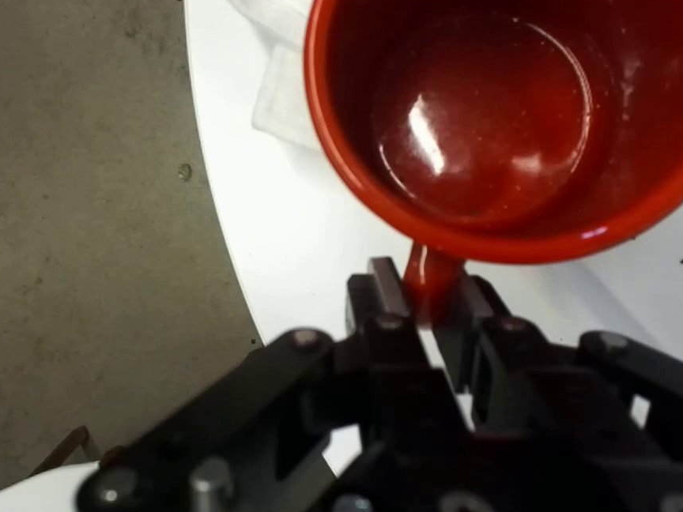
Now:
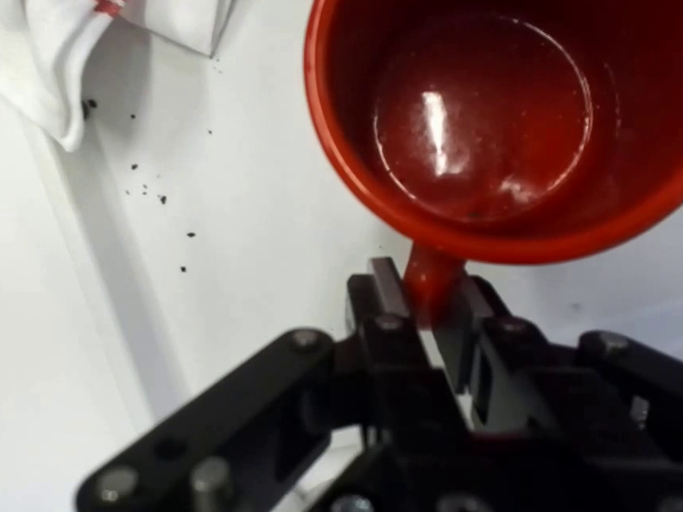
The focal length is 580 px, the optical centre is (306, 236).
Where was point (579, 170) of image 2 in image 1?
moved
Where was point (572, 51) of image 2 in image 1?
moved
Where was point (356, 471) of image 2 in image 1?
on the gripper
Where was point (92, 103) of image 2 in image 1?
hidden
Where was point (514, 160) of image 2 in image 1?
moved
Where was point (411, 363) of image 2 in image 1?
on the gripper
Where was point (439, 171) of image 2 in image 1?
moved
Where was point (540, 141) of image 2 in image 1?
moved
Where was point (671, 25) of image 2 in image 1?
moved
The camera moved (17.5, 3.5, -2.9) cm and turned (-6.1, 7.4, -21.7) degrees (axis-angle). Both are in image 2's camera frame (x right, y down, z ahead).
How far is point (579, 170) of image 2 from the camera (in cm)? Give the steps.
Match in image 1: it moved, so can't triangulate
Estimated depth ≈ 16.0 cm
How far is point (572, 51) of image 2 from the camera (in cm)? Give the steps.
Match in image 1: it moved, so can't triangulate
Estimated depth ≈ 15.9 cm
